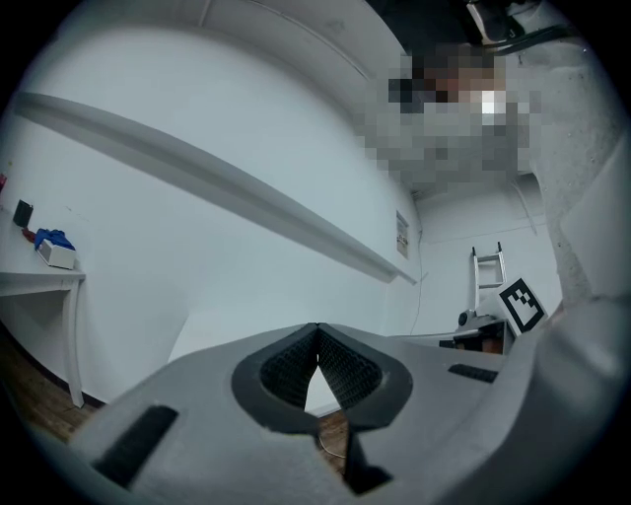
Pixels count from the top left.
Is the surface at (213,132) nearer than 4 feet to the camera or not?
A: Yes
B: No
A
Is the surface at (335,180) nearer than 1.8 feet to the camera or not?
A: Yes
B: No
B
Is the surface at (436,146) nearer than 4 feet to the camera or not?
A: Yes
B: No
B
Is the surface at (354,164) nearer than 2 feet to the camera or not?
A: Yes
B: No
B
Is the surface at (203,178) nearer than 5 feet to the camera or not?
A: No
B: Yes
B
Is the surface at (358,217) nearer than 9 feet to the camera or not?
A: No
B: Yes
B
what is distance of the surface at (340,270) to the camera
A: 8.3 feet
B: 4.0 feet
B
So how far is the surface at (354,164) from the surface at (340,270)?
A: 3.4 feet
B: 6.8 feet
A
